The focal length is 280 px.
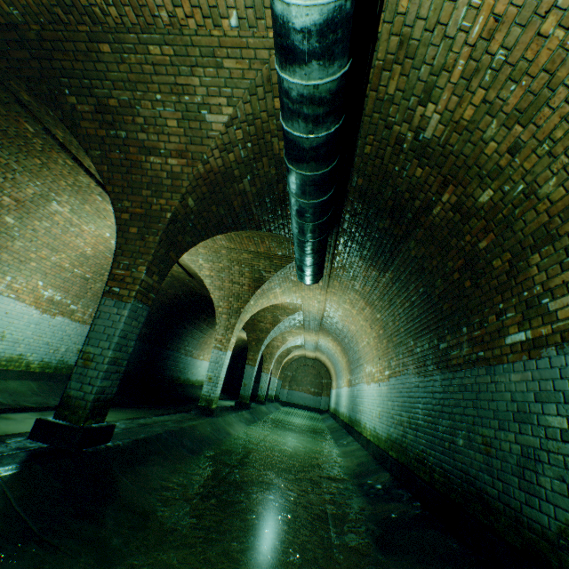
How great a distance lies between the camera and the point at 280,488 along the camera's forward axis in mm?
4918

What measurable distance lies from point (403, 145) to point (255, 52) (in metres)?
1.99

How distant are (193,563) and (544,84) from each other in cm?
491

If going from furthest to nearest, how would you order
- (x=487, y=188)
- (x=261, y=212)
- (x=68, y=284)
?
(x=68, y=284) > (x=261, y=212) > (x=487, y=188)

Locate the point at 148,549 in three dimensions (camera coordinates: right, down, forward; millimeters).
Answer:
(-1171, 2277, 2441)

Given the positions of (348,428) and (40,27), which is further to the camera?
(348,428)

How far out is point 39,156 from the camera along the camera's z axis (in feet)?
17.5

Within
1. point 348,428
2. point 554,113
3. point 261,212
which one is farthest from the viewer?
point 348,428

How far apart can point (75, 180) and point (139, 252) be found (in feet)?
10.8

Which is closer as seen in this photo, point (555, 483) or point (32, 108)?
point (555, 483)

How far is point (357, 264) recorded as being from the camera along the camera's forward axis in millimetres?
6762

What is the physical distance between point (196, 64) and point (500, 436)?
515 centimetres

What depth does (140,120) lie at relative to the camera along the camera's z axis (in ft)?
12.4

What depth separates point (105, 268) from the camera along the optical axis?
9.23m

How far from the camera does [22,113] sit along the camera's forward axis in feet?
14.4

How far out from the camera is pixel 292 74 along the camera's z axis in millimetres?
2246

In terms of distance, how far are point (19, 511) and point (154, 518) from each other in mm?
1155

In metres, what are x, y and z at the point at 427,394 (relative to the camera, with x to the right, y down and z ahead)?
(2.41, 1.85, 4.80)

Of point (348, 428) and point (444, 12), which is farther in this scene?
point (348, 428)

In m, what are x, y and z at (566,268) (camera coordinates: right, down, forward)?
(2.30, -0.13, 2.31)

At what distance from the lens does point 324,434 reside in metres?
12.1

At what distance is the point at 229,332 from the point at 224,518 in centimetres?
554

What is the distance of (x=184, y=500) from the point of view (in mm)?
3432
